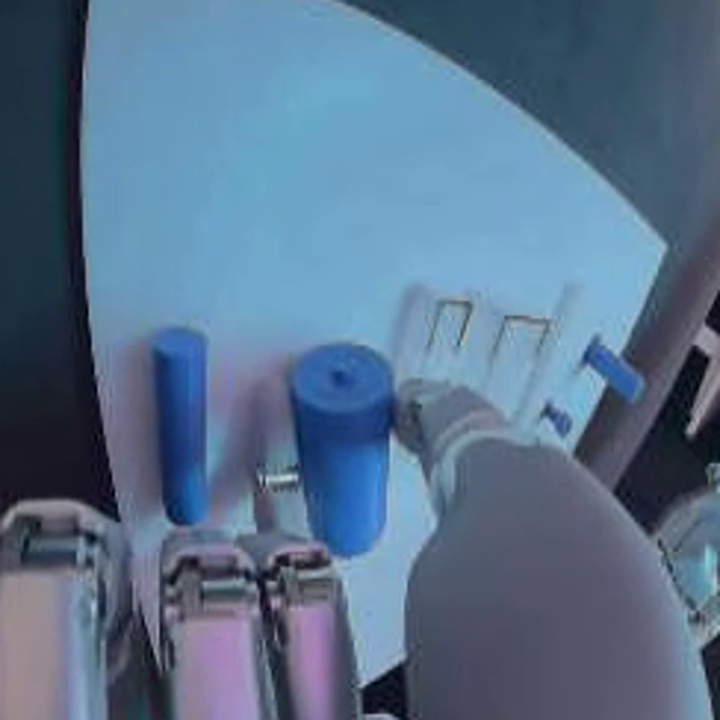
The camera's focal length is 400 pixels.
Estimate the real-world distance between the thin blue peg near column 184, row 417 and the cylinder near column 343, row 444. Around 5 cm
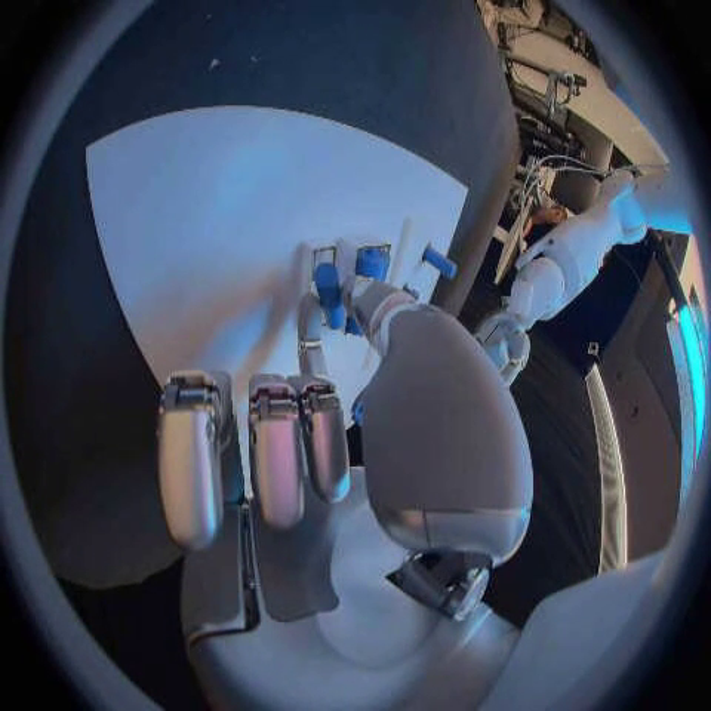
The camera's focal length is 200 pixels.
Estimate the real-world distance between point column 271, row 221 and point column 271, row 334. Around 7 cm
